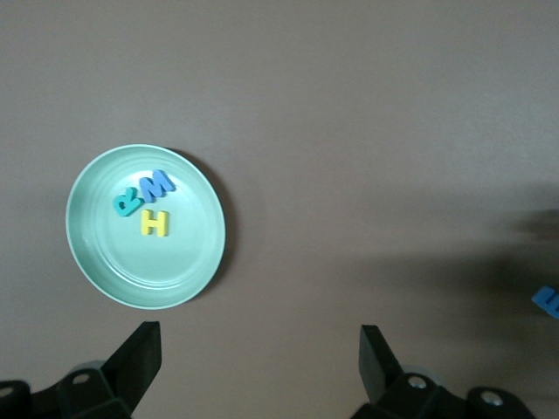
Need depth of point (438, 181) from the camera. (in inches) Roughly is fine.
15 in
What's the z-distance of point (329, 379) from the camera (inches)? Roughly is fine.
17 in
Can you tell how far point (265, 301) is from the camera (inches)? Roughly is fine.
17 in
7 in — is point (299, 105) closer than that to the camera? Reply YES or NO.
NO
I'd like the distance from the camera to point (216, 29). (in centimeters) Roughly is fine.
39 cm
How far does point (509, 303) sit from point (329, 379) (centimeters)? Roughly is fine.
23 cm
